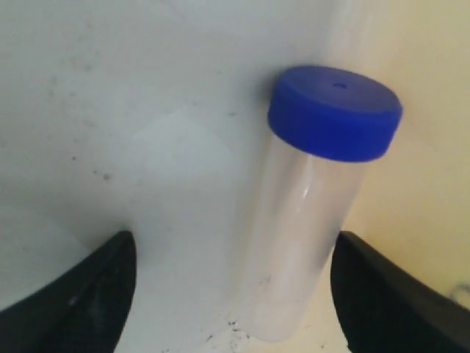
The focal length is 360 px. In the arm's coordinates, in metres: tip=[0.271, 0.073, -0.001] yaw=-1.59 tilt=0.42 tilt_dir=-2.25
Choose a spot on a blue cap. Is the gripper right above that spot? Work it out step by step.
Blue cap: pixel (335, 111)
Going straight down, the gripper lands at: (227, 247)
Gap right in the image: about 0.019 m
Gap up in the image: about 0.057 m
Image right, in the arm's axes = (cos(yaw), sin(yaw)) = (cos(-1.59), sin(-1.59)) = (-0.019, -1.000)
Image up, in the arm's axes = (-sin(yaw), cos(yaw)) = (1.000, -0.019)
Move = gap right * image right + gap up * image up = 0.019 * (-0.019, -1.000) + 0.057 * (1.000, -0.019) = (0.057, -0.020) m
Target = tip + move = (0.271, 0.073) + (0.057, -0.020) = (0.328, 0.053) m
Distance to move = sqrt(0.057^2 + (-0.020)^2) = 0.060 m
Lined up (within 0.02 m)? 0.060 >= 0.02, so no
